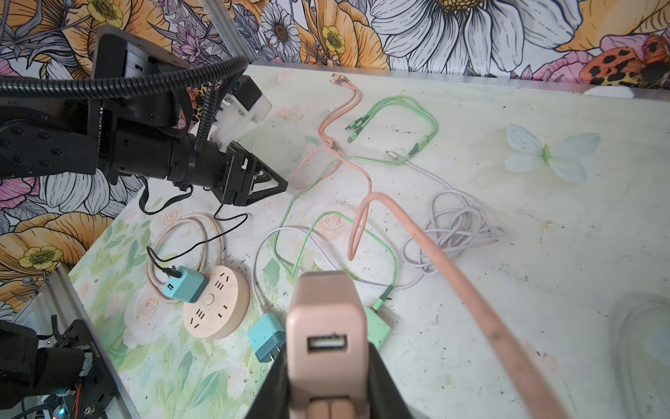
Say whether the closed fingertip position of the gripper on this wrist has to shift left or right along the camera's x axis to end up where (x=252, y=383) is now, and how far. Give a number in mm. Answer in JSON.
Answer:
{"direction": "left", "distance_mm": 102}

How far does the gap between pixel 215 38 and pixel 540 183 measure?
852 mm

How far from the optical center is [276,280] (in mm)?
370

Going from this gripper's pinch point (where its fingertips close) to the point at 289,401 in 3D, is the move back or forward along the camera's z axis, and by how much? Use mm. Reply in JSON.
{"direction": "back", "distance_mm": 21}

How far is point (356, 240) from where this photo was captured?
1.165 feet

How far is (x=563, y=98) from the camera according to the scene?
13.81 inches

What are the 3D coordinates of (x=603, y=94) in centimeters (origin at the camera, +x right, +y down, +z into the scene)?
(40.1, -17.4, 34.3)

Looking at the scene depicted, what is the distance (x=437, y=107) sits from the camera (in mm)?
417

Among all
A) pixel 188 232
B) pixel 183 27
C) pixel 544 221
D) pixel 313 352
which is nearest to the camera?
pixel 313 352

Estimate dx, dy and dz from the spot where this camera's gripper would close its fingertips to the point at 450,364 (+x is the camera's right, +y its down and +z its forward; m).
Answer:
(0.136, 0.096, 0.164)

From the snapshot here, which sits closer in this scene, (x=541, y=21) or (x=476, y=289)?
(x=476, y=289)

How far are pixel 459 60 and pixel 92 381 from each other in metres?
0.828

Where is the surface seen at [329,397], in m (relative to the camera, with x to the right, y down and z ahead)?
(0.001, 0.052, 0.074)

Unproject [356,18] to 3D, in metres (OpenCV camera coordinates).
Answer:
(0.058, -0.391, 0.482)

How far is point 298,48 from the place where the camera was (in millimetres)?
630

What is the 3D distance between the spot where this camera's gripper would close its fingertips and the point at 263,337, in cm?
24.8

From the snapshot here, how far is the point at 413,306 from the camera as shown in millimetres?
294

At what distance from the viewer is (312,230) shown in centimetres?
38.8

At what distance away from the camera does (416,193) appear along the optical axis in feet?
1.176

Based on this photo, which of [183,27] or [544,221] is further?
[183,27]

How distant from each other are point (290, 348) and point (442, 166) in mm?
367

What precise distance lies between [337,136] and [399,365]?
1.228 ft

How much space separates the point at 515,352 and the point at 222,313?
365 millimetres

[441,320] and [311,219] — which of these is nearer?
[441,320]

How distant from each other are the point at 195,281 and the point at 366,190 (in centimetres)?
29.7

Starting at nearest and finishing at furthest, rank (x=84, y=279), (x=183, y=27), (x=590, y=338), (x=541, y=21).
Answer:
(x=590, y=338)
(x=541, y=21)
(x=84, y=279)
(x=183, y=27)

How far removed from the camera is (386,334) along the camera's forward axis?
26.8 centimetres
